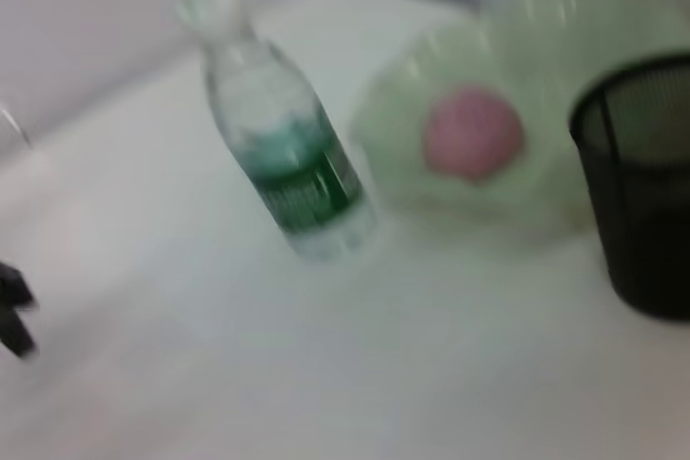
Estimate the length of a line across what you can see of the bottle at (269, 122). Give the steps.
Real size ≈ 5.7 cm
Edge pixels: (228, 146), (316, 97)
Size in pixels = sqrt((316 - 228)^2 + (146 - 97)^2) = 101 px
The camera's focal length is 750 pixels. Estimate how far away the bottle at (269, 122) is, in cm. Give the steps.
Depth = focal length * real size / size in pixels = 750 * 5.7 / 101 = 42.3 cm
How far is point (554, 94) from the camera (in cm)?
52.8
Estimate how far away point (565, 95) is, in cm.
52.3
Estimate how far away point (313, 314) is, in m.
0.448
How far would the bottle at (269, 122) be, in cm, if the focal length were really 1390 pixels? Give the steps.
Depth = focal length * real size / size in pixels = 1390 * 5.7 / 101 = 78.4 cm
